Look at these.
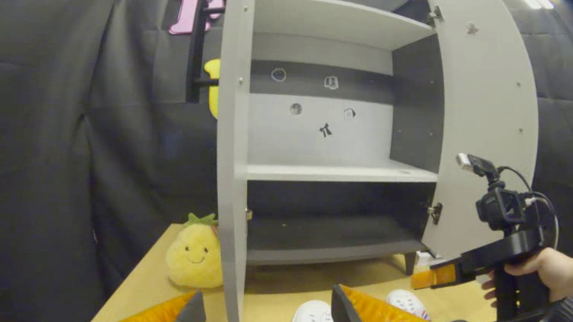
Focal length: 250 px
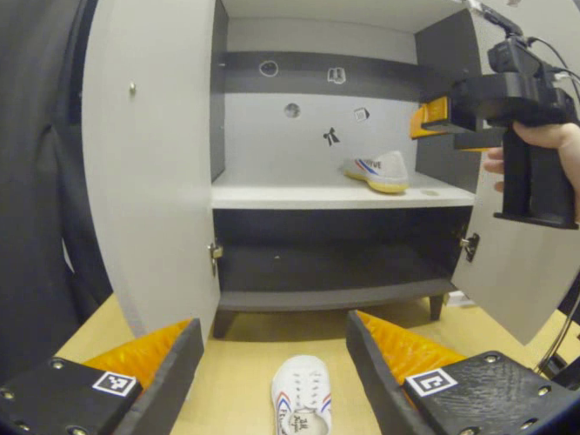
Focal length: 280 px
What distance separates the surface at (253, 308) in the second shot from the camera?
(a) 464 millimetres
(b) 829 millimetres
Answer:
a
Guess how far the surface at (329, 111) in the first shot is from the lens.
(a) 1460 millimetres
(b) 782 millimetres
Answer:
b
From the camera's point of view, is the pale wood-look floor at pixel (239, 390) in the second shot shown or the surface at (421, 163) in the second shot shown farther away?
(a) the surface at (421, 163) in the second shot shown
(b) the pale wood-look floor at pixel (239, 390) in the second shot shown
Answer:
a
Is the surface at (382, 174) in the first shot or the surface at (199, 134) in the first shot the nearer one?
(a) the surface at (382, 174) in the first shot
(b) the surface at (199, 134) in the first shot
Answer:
a
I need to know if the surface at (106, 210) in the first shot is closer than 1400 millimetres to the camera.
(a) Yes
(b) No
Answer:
a
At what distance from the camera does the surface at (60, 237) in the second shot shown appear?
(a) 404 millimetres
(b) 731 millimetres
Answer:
b
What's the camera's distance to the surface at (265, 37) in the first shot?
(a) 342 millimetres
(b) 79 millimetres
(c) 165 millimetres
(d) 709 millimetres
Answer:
d
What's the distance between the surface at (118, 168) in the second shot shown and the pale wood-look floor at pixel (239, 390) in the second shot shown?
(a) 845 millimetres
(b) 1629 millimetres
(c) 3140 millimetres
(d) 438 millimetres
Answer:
d
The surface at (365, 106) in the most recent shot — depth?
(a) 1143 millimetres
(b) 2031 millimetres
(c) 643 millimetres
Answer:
c
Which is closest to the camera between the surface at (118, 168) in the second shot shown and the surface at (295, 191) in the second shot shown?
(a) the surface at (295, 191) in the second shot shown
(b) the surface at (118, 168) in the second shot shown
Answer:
b
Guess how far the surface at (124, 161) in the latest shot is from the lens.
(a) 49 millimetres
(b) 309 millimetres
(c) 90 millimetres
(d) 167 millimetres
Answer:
d
